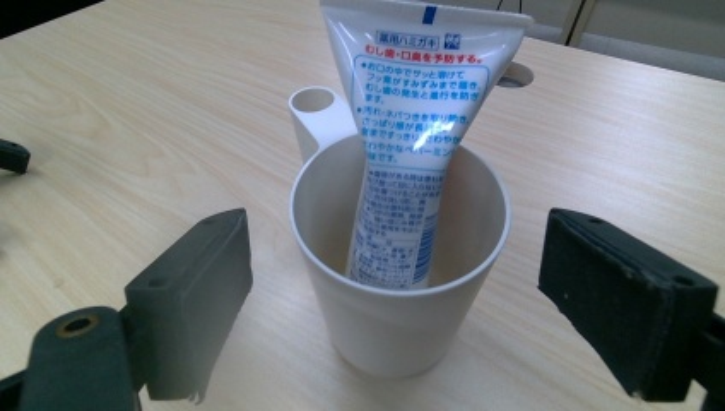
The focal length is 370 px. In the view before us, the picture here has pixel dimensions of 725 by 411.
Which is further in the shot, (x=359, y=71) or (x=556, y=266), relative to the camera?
(x=359, y=71)

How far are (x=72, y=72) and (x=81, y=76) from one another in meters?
0.016

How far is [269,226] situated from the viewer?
0.249 metres

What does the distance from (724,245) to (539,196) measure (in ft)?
0.353

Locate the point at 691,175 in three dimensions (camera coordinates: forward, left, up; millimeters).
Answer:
(264, -236, 21)

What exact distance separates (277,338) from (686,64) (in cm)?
151.8

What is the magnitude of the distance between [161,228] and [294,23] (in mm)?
316

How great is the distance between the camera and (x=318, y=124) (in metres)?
0.158

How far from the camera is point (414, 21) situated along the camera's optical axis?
4.34 inches

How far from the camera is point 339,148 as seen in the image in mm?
151

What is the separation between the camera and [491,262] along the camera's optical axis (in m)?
0.113

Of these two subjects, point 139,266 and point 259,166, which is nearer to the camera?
point 139,266

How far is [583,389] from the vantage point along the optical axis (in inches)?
6.98

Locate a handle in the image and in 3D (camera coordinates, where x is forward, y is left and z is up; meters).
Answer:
(317,117), at (0.162, 0.019, 0.038)

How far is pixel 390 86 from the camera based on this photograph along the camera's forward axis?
11.5cm

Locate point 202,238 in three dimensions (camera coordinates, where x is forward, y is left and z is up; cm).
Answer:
(7.9, 3.4, -0.7)

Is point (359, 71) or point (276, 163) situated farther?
point (276, 163)

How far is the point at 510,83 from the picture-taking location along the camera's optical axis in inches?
14.28
